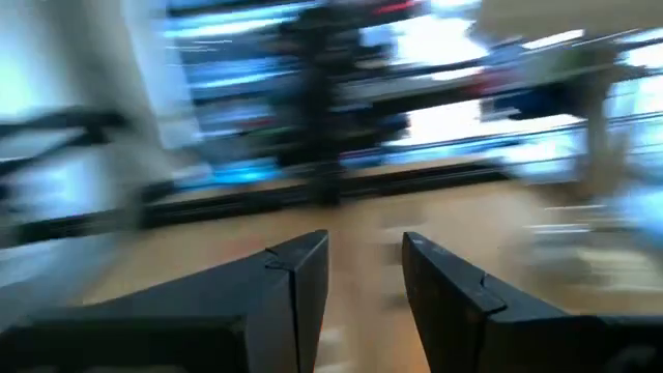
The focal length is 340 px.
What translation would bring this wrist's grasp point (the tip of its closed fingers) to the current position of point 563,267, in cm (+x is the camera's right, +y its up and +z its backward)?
(21.6, -6.3, -22.7)

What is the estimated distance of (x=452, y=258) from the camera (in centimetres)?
8.4

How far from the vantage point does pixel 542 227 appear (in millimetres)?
466

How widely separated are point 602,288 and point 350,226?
330 mm

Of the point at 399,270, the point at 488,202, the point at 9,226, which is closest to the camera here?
the point at 399,270

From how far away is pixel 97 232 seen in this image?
0.652 metres

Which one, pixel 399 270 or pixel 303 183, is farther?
pixel 303 183

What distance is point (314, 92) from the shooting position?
53.3 centimetres

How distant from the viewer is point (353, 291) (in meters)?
0.393

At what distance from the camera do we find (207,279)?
0.061 meters

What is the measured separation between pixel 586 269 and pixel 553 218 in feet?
0.584

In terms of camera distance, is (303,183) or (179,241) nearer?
(179,241)

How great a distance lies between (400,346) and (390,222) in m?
0.249

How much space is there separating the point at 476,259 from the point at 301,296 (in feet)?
1.315

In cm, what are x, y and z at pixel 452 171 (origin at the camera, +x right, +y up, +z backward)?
(22.8, 3.1, -67.1)

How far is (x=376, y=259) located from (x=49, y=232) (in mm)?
651

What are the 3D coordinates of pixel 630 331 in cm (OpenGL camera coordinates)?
(3.1, -1.5, -3.5)

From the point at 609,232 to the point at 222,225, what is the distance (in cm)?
56.0

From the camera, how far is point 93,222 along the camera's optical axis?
2.180 ft

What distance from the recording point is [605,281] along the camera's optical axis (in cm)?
30.8

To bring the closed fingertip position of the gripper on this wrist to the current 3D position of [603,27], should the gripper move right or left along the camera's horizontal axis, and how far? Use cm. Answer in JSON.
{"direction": "right", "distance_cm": 13.8}

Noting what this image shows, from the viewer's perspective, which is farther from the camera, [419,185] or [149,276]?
[419,185]

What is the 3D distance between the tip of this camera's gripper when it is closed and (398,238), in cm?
39.2

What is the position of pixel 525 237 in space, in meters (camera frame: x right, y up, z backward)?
(0.251, -0.068, -0.448)

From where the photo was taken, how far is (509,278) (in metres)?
0.378

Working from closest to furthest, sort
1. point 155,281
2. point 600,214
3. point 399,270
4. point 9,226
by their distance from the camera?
point 600,214
point 399,270
point 155,281
point 9,226

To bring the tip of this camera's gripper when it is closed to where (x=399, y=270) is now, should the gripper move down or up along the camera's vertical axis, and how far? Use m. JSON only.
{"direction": "down", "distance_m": 0.086}
